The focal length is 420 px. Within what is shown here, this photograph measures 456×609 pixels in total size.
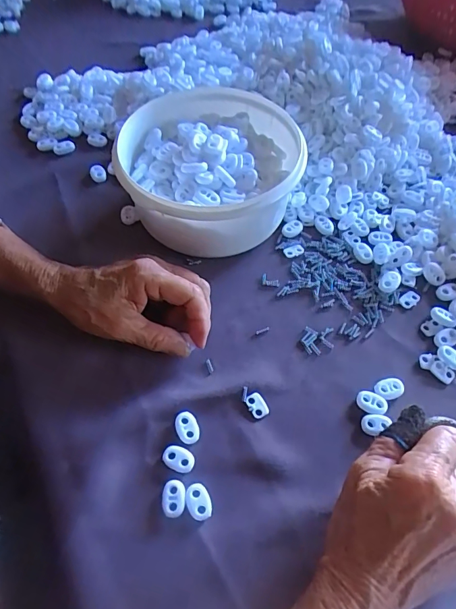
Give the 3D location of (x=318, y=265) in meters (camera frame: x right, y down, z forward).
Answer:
(0.083, -0.036, 0.383)

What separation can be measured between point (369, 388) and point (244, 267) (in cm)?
15.1

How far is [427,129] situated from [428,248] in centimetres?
15.5

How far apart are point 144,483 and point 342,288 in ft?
0.740

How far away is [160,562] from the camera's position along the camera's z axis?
0.265 meters

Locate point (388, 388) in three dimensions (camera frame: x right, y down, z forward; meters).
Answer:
(0.123, 0.065, 0.320)

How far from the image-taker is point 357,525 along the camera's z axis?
231 millimetres

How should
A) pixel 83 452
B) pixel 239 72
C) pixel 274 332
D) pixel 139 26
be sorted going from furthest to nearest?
pixel 139 26
pixel 239 72
pixel 274 332
pixel 83 452

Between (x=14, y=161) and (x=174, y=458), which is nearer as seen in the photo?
(x=174, y=458)

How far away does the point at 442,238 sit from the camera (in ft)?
1.277

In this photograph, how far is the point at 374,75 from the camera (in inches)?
17.60

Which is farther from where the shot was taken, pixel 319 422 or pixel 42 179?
pixel 42 179

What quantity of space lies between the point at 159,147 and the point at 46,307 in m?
0.175

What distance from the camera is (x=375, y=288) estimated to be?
0.370 m

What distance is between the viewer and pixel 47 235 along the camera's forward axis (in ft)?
1.332

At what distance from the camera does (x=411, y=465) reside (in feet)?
0.758

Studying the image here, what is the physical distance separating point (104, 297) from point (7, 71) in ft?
1.341

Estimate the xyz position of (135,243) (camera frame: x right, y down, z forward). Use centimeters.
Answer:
(-8.7, -5.7, 39.5)

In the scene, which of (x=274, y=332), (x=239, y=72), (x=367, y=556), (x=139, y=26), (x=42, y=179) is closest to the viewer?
(x=367, y=556)

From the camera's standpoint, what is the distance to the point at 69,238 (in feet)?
1.312

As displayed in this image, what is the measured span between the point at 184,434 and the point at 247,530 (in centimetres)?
7.5

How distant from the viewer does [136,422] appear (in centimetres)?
30.1

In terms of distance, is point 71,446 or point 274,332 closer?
point 71,446
